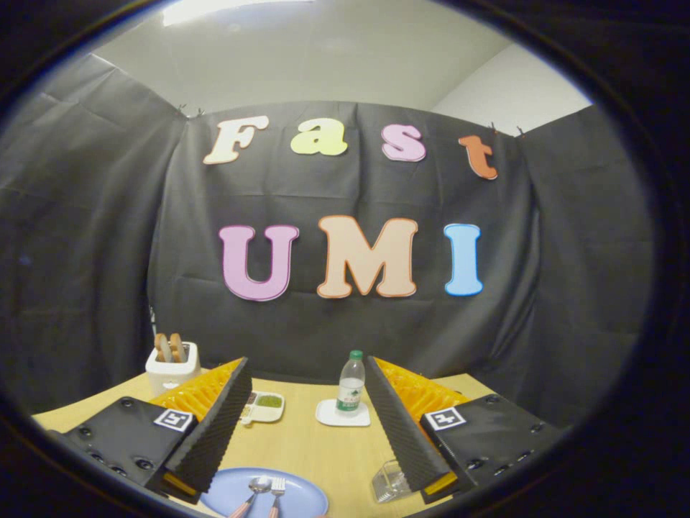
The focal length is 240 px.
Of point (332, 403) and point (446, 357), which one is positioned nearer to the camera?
point (332, 403)

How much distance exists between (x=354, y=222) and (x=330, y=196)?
0.464 feet

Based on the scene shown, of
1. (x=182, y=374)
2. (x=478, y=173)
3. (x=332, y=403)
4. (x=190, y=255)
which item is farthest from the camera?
(x=478, y=173)

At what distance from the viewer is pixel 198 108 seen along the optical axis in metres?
0.917

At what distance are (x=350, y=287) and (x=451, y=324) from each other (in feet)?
1.382

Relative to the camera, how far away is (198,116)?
2.680 ft

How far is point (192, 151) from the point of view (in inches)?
30.97

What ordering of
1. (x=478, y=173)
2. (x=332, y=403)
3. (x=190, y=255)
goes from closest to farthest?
(x=332, y=403) → (x=190, y=255) → (x=478, y=173)

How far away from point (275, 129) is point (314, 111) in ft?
0.684

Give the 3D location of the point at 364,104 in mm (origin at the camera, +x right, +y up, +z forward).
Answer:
(126, 851, 899)

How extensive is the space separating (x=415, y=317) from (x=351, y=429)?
0.488 metres

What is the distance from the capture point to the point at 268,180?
80.2 cm

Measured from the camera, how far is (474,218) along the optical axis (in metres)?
0.855

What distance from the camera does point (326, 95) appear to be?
1466mm

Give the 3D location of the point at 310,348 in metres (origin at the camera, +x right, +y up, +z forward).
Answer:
(-0.110, -0.351, 0.747)

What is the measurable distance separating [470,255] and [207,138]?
4.155ft

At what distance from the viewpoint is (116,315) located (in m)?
0.542

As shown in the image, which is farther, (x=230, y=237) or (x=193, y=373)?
(x=230, y=237)

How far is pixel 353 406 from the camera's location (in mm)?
469

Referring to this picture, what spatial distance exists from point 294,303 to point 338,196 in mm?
455

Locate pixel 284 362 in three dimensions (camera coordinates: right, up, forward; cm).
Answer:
(-20.2, -41.9, 73.2)

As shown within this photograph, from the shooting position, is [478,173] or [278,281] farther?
[478,173]

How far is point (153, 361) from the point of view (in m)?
0.353
